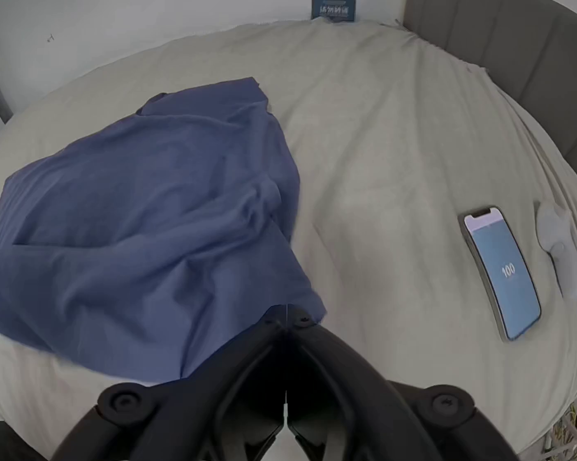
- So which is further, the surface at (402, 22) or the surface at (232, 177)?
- the surface at (402, 22)
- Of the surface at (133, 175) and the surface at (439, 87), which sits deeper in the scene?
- the surface at (439, 87)
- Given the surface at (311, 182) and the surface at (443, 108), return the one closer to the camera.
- the surface at (311, 182)
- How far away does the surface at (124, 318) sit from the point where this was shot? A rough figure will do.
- 165 mm
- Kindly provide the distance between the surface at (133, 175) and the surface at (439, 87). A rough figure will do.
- 496 mm
